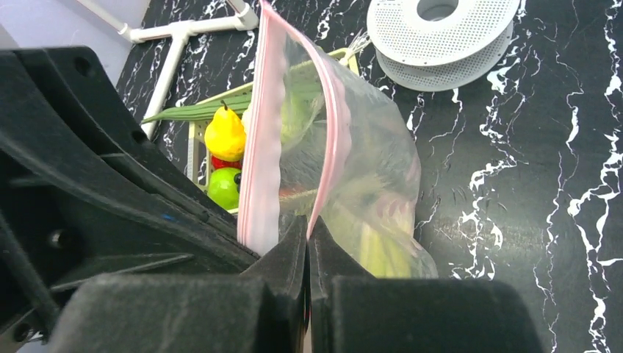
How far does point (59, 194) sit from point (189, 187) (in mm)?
42

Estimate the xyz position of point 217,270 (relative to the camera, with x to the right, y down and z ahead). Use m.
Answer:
(-0.035, 0.034, 0.118)

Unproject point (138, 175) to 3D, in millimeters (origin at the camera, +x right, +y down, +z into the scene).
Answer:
(-63, -2, 115)

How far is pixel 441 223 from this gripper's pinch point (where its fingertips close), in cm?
32.4

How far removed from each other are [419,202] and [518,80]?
0.709 feet

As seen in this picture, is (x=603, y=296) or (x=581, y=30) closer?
(x=603, y=296)

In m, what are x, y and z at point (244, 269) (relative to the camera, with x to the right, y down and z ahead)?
(-0.025, 0.033, 0.118)

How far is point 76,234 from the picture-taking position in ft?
0.381

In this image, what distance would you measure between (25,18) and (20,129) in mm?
847

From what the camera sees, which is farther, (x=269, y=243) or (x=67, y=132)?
(x=269, y=243)

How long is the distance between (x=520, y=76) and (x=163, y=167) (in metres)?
0.484

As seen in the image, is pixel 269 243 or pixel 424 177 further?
pixel 424 177

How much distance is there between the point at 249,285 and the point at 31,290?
11.9 centimetres

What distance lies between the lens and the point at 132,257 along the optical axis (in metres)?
0.118

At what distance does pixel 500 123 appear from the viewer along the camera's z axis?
42.6 centimetres

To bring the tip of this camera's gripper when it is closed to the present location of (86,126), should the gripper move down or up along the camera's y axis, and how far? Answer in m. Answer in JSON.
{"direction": "up", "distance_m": 0.038}

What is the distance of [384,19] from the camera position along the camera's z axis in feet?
1.537

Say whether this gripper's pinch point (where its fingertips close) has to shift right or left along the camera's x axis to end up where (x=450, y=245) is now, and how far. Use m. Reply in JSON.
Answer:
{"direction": "right", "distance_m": 0.181}

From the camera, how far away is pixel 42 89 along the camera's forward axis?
108mm

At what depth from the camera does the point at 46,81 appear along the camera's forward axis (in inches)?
4.21

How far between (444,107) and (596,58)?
0.617 ft

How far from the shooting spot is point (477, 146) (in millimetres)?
430

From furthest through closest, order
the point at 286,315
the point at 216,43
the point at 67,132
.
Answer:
the point at 216,43, the point at 67,132, the point at 286,315

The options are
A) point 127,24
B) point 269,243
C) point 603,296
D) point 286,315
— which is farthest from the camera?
point 127,24

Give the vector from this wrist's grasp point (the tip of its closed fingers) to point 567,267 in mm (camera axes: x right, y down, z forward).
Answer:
(290, 80, 206)

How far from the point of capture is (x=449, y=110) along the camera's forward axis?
459 mm

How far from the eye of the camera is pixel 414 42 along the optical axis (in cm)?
43.8
